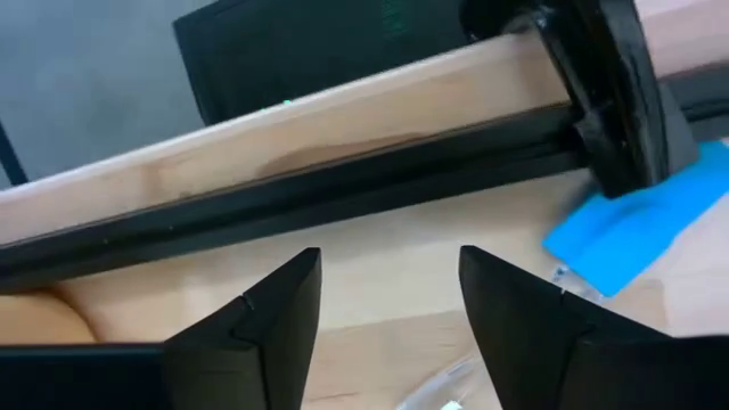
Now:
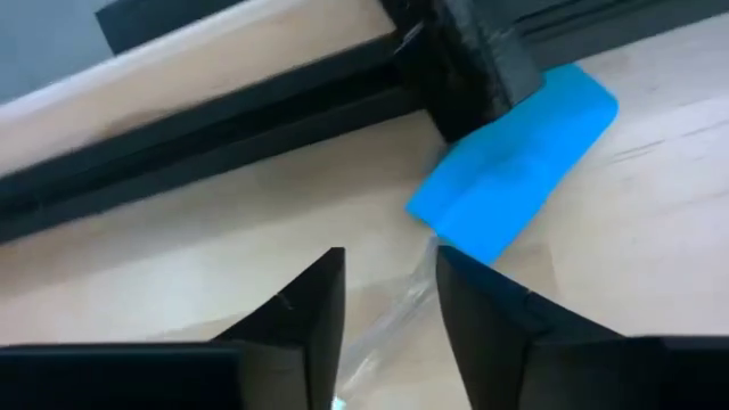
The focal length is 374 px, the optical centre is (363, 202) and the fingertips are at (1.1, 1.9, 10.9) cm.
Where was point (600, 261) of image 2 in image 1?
[715, 298]
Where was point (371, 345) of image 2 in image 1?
[478, 367]
